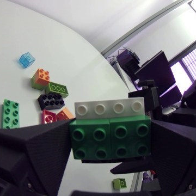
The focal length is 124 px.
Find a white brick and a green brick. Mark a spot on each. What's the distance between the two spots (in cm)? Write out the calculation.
White brick: at (111, 108), depth ≈ 11.2 cm
Green brick: at (113, 135), depth ≈ 9.7 cm
Difference across the image ≈ 2.1 cm
Depth difference = 11.2 - 9.7 = 1.5 cm
Straight-line distance = √(difference across the image² + depth difference²) = √(2.1² + 1.5²) = 2.6 cm
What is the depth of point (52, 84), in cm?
29.5
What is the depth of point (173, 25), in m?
1.943
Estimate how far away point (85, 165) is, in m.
0.242
